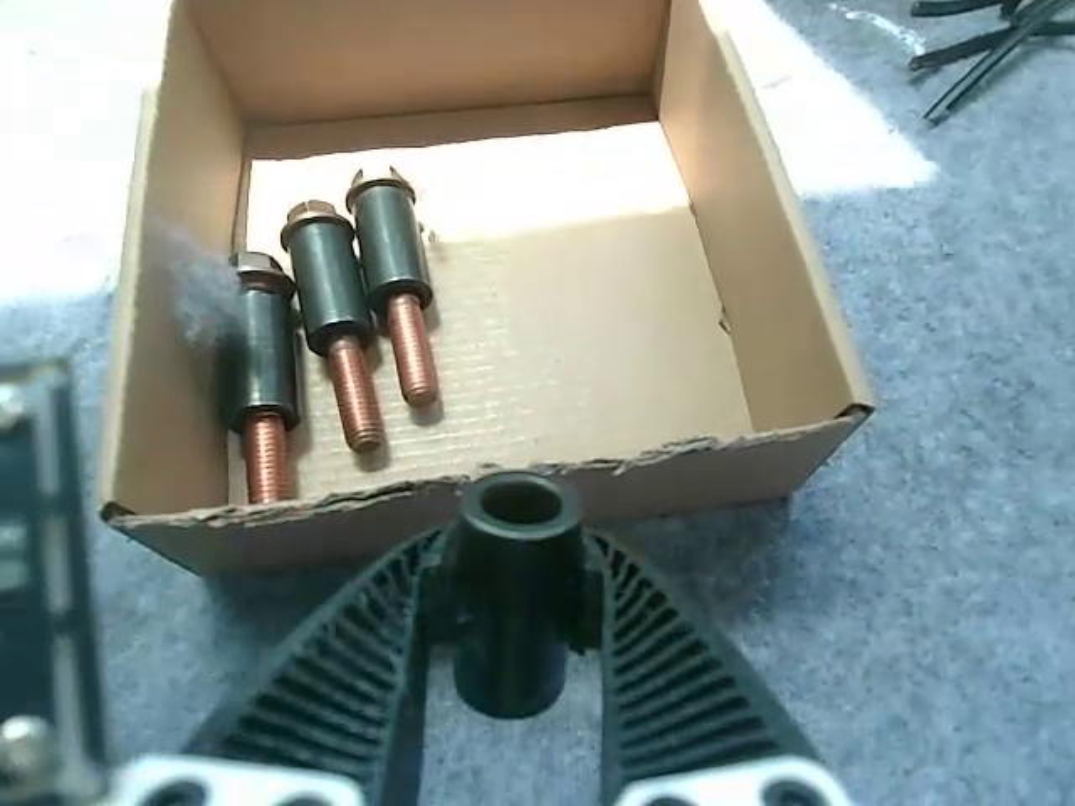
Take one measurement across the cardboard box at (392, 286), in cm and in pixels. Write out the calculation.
Physical size ≈ 15.3 cm
Endpoints: (120, 286), (828, 286)
Apparent size = 828 - 120 = 708 px
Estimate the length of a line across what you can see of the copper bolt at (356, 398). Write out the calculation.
Physical size ≈ 3.2 cm
Endpoints: (341, 336), (369, 450)
Apparent size = sqrt((369 - 341)^2 + (450 - 336)^2) = 117 px
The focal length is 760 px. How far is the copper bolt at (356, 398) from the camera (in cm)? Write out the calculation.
Distance from the camera = focal length * physical size / apparent size = 760 * 3.2 / 117 = 20.8 cm
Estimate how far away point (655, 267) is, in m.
0.232
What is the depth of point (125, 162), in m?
0.243
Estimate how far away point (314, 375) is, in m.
0.208
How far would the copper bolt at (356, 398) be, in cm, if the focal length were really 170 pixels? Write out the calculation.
Distance from the camera = focal length * physical size / apparent size = 170 * 3.2 / 117 = 4.6 cm
